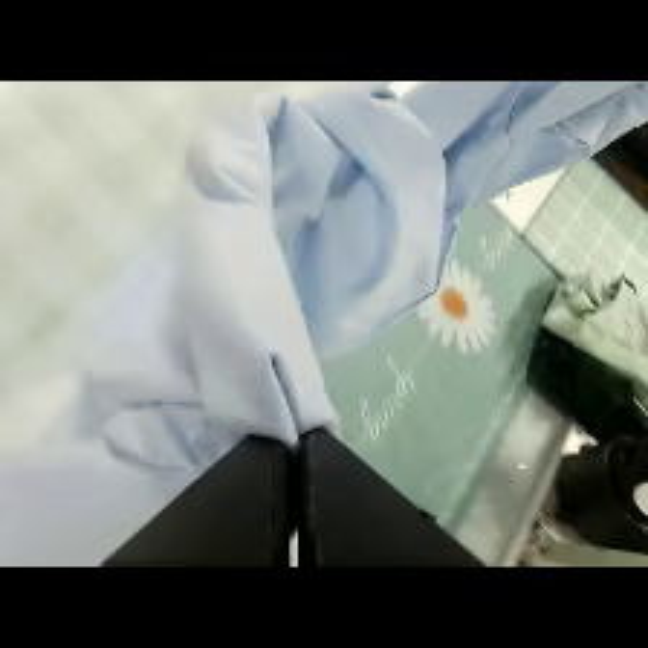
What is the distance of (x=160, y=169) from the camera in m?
0.71

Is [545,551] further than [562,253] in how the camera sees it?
No

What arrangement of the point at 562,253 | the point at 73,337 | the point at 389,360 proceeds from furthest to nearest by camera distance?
the point at 562,253 → the point at 389,360 → the point at 73,337

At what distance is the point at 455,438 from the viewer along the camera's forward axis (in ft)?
2.43

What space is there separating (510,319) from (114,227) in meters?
0.48

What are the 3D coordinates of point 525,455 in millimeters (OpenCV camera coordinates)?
(246, 133, 767)

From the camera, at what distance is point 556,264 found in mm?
928

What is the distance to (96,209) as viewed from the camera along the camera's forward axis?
66.0cm

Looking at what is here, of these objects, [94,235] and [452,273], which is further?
[452,273]

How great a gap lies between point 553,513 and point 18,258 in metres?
0.59

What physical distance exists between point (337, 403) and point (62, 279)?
0.933 ft

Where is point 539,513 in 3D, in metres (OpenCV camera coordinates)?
(0.251, 0.189, 0.735)

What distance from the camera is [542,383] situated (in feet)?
2.70

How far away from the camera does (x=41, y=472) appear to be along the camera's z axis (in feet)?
1.82

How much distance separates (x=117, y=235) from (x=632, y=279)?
2.364ft

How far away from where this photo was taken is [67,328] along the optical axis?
0.61m

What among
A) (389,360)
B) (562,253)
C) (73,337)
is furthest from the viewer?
(562,253)

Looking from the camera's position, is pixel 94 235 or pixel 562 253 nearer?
pixel 94 235

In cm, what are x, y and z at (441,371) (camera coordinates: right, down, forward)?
(15.3, 4.0, 76.7)

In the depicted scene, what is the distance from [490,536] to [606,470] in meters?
0.13

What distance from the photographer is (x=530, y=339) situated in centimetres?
84.6

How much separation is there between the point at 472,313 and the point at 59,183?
477 millimetres

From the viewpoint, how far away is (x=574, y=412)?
821mm
